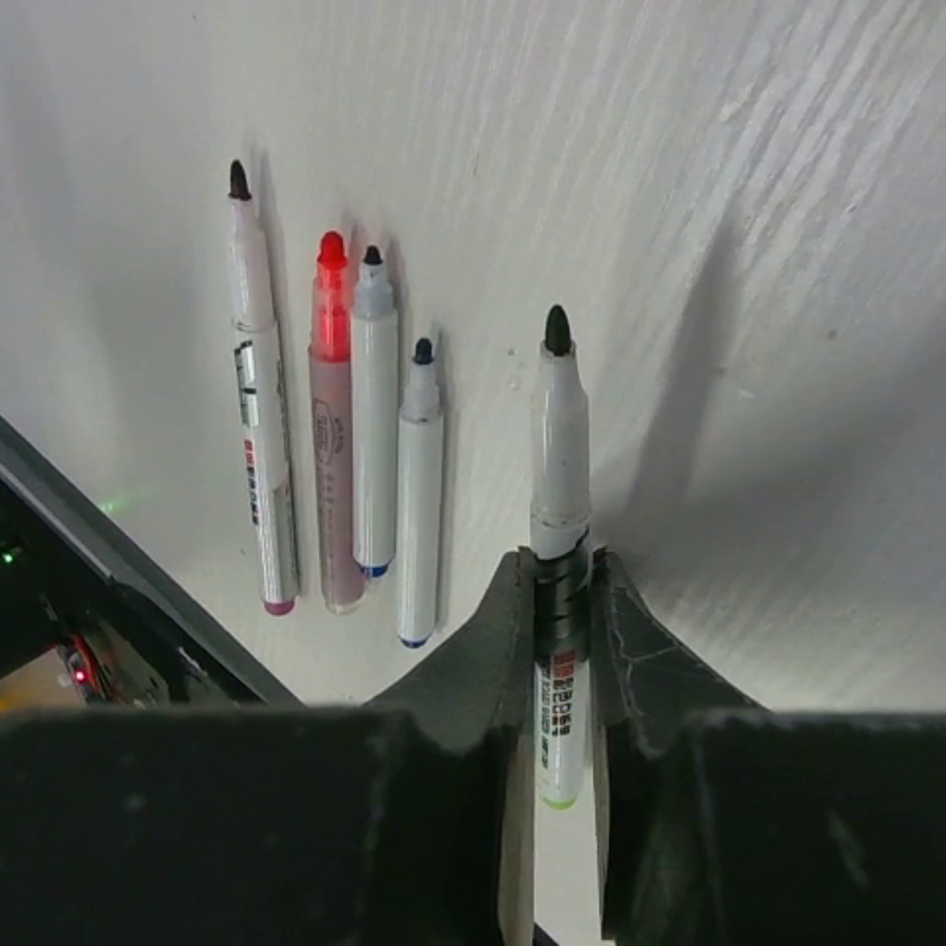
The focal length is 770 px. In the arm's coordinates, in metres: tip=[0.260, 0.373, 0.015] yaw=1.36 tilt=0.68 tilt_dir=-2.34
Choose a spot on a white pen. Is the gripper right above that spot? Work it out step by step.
White pen: at (259, 365)
Where the gripper would land: (580, 550)
Gap right in the image ≈ -0.083 m
Gap up in the image ≈ 0.022 m
Image right, in the arm's axes = (cos(yaw), sin(yaw)) = (cos(1.36), sin(1.36)) = (0.209, 0.978)
Image up, in the arm's axes = (-sin(yaw), cos(yaw)) = (-0.978, 0.209)
Move = gap right × image right + gap up × image up = -0.083 × (0.209, 0.978) + 0.022 × (-0.978, 0.209) = (-0.039, -0.077) m
Target = tip + move = (0.260, 0.373) + (-0.039, -0.077) = (0.221, 0.296) m
Distance to move = √((-0.039)² + (-0.077)²) = 0.086 m
Lined up (within 0.02 m)? 0.086 ≥ 0.02, so no
